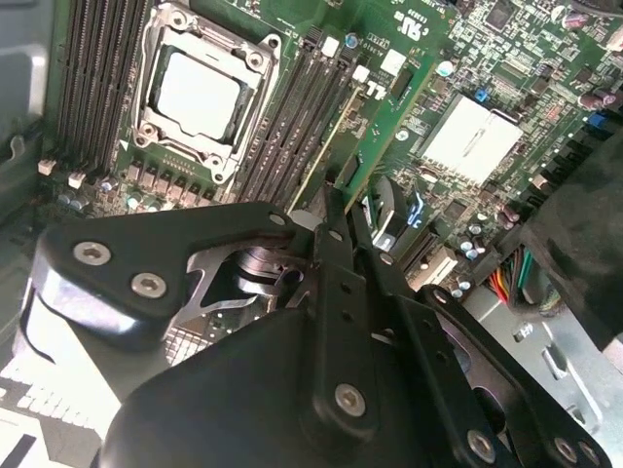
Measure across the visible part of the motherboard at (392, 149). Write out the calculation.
Real size ≈ 34.7 cm
Edges: (44, 149), (581, 149)
Size in pixels = 581 - 44 = 537 px
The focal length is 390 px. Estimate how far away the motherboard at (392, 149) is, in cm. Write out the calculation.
Distance from the camera = focal length * real size / size in pixels = 390 * 34.7 / 537 = 25.2 cm
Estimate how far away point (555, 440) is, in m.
0.082
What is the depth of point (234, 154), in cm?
25.4
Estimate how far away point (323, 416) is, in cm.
6.1
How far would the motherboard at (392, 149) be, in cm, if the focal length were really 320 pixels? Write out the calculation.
Distance from the camera = focal length * real size / size in pixels = 320 * 34.7 / 537 = 20.7 cm
